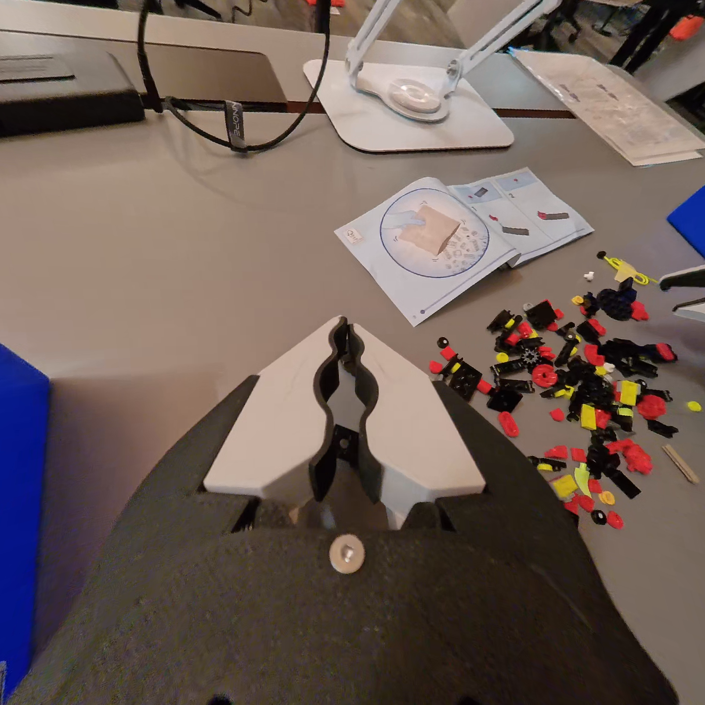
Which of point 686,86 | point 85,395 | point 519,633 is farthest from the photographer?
point 686,86

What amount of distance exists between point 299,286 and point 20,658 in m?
0.20

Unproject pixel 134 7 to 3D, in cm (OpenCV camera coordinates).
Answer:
(-112.3, -178.1, 152.7)

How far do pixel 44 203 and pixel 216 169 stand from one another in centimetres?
11.5

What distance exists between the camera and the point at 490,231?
0.23 metres

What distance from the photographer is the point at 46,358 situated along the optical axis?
15.6 cm

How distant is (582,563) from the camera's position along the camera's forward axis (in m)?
0.05

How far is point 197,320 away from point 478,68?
546 mm

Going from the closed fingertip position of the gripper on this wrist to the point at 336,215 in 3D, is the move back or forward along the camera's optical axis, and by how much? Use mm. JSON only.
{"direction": "forward", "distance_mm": 93}

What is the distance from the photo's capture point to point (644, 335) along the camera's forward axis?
0.835ft

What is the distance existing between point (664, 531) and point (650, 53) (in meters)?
3.61

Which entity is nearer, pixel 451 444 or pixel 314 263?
pixel 451 444

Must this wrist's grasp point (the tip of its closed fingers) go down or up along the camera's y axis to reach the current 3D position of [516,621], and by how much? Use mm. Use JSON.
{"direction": "down", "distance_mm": 53}

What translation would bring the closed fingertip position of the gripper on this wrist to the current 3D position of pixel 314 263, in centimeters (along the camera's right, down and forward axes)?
(-2.8, -5.1, 6.7)

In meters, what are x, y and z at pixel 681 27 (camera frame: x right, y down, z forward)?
(3.012, -2.972, 2.706)

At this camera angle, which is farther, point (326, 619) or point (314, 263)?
point (314, 263)

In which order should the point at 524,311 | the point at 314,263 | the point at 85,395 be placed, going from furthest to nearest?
the point at 524,311 > the point at 314,263 > the point at 85,395

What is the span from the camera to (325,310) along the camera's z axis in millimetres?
204

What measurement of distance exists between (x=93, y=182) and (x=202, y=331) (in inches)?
5.78

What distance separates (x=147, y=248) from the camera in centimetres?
19.7

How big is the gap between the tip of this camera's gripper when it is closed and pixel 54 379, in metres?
0.16

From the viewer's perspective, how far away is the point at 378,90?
333 millimetres

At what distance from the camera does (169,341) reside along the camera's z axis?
173 millimetres

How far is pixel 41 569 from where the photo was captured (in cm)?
12.1

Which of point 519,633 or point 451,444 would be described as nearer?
point 519,633

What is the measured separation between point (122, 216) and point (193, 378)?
0.13 metres

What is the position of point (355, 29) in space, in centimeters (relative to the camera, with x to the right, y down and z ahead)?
(2.2, -225.5, 206.3)
